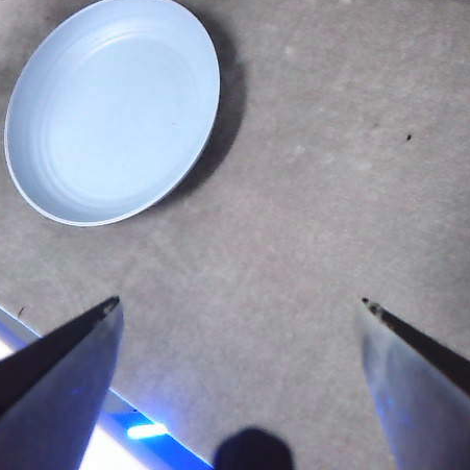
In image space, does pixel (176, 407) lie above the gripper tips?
No.
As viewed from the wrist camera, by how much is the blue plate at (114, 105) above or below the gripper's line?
Up by 17 millimetres.
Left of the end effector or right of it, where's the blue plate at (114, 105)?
Left.
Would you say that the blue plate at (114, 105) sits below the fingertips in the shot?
No.
